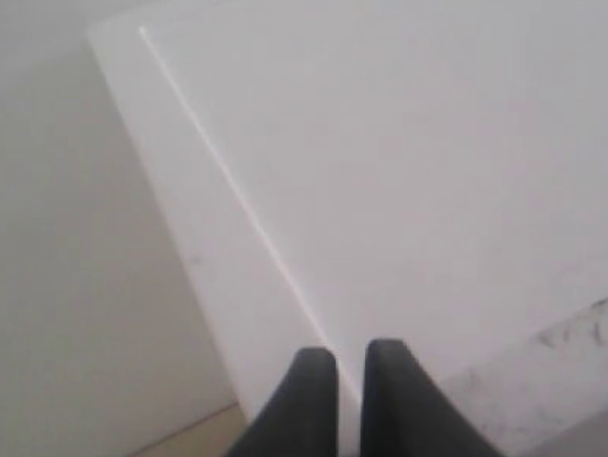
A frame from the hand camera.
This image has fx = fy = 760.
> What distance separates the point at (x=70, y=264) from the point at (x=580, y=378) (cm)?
27.5 cm.
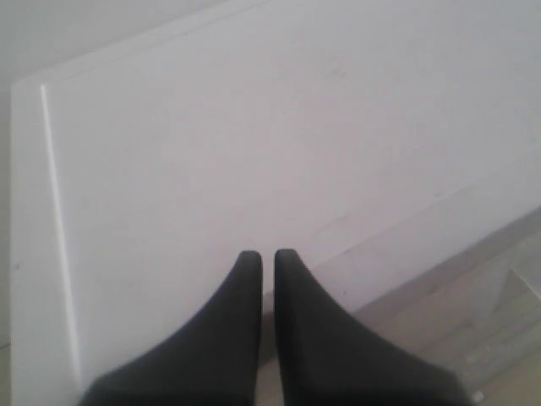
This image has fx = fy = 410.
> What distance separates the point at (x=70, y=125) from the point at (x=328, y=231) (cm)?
16.4 cm.
